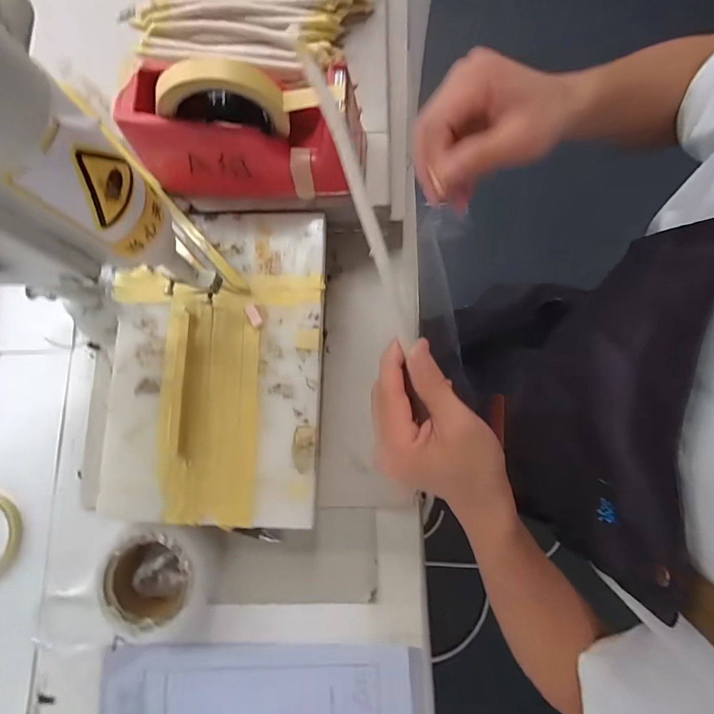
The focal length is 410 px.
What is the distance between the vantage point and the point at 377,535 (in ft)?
1.347

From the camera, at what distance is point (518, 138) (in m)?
0.276

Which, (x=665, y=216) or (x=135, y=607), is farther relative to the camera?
(x=135, y=607)

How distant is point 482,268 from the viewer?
36.03 inches

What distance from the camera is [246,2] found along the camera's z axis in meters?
0.392

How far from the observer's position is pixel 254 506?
359 millimetres

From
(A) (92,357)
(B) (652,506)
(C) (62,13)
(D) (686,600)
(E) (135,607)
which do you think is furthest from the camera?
(C) (62,13)

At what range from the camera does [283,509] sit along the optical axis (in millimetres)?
359

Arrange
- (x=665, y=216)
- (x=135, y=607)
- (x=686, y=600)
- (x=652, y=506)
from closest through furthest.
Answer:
(x=686, y=600), (x=652, y=506), (x=665, y=216), (x=135, y=607)

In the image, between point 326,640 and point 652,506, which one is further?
point 326,640

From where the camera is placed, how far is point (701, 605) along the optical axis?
0.745 ft

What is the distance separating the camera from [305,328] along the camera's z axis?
1.271 ft

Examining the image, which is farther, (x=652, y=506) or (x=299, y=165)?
(x=299, y=165)

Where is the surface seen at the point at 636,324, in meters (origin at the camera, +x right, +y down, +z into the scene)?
(0.209, -0.024, 0.304)

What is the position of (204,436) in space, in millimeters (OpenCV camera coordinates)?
(-140, 72, 372)

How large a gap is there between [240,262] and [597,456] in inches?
13.99

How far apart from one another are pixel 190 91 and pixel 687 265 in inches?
14.74

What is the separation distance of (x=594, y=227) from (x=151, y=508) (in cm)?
92.3

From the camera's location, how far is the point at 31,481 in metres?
0.434

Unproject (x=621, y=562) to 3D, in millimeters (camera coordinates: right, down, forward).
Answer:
(185, 144, 284)

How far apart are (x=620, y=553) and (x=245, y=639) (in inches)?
13.66

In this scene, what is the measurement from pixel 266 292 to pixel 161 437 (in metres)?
0.166

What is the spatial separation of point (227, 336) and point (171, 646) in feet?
1.022
